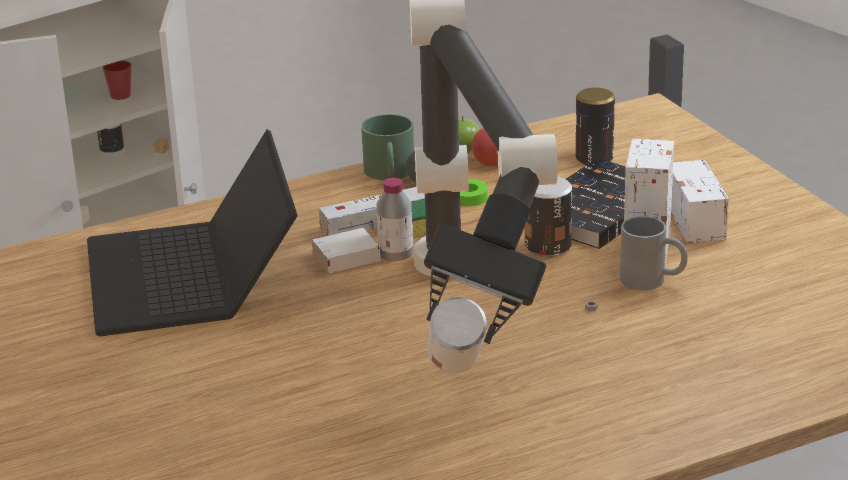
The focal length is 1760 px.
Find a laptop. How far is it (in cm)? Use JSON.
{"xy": [193, 256], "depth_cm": 277.9}
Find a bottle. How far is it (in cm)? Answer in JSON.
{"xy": [394, 222], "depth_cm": 273.9}
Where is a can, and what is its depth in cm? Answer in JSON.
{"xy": [594, 125], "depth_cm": 300.5}
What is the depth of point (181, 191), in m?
4.105
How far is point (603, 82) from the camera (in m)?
5.619
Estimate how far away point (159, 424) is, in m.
2.392
